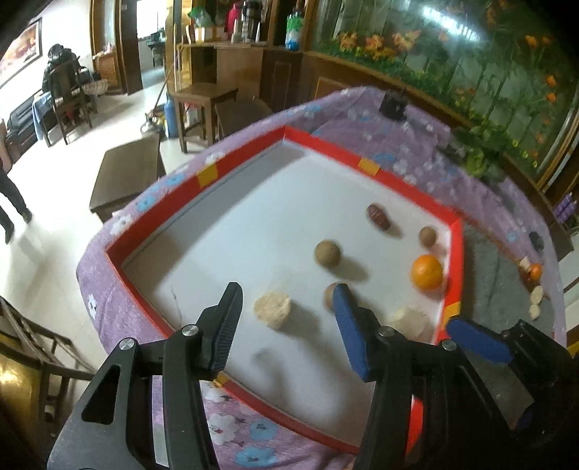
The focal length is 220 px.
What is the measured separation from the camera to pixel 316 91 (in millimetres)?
1226

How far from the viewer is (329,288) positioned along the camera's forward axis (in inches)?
6.41

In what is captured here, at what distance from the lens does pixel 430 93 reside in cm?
89.6

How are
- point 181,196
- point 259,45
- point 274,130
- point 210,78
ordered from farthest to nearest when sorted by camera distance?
point 210,78, point 259,45, point 274,130, point 181,196

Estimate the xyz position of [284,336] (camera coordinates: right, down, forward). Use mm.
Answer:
(-1, 69, 143)

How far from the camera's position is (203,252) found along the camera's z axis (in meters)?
0.176

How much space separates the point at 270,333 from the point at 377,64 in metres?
1.439

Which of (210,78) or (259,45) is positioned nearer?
(259,45)

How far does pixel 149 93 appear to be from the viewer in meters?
2.190

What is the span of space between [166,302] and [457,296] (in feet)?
0.787

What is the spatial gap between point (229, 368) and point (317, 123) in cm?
36.8

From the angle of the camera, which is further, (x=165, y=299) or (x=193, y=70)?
(x=193, y=70)

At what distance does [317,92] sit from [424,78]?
2.312ft

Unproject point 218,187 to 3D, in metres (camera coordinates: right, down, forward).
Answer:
(-0.071, -0.050, 0.220)

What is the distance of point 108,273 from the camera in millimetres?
144

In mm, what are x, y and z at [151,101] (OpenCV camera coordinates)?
(-1660, -1649, 1991)

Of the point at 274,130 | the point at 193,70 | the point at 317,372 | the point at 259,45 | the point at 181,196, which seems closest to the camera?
the point at 317,372

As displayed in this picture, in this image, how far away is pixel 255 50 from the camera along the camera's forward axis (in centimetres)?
101.7

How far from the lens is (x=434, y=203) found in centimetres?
22.4

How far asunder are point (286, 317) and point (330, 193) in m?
0.143

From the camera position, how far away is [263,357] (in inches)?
5.22

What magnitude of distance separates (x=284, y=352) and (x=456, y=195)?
0.365 m

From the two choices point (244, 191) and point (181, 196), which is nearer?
point (181, 196)
